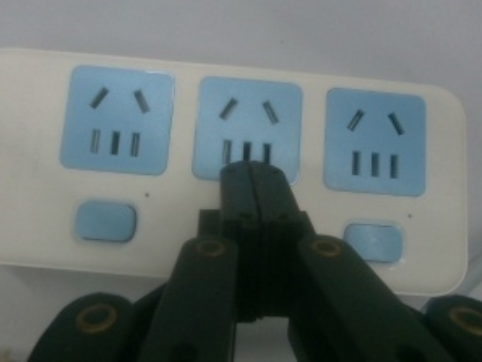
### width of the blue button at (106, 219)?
1.1 cm

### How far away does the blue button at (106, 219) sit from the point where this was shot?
It's about 10.3 cm away.

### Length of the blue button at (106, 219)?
1.7 cm.

